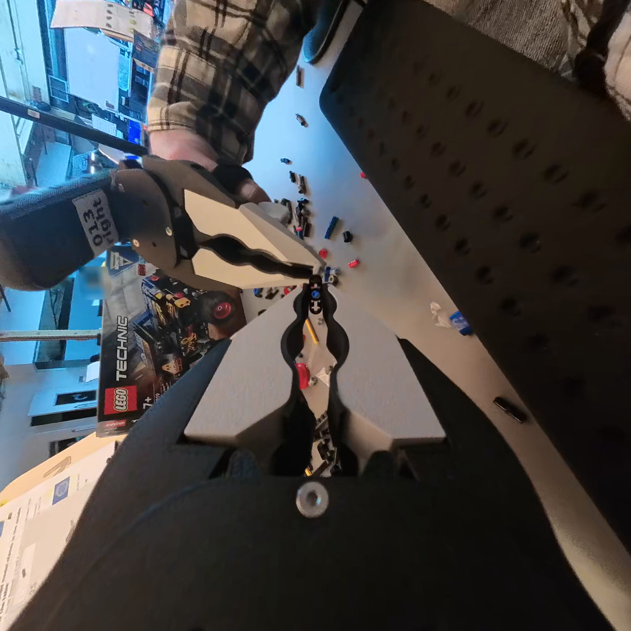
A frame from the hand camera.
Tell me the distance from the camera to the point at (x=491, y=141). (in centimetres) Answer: 14.4 cm
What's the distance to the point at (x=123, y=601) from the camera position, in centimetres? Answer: 3.8 cm
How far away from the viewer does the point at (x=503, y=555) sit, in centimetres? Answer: 4.3 cm
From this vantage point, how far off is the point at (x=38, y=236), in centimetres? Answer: 14.4 cm
